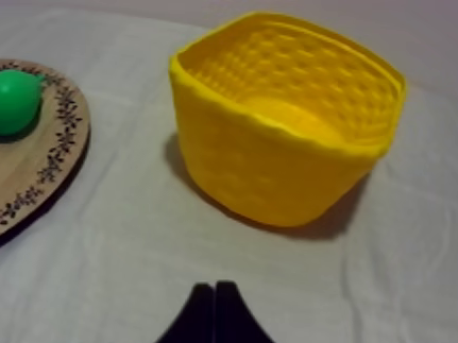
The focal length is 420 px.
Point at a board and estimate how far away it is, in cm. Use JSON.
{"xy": [21, 186], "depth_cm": 31.4}
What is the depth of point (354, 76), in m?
0.42
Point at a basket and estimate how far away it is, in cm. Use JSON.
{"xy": [286, 127], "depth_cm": 26.1}
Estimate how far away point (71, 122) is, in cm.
37.1
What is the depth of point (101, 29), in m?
0.54
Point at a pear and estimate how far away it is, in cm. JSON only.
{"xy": [6, 100], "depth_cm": 32.7}
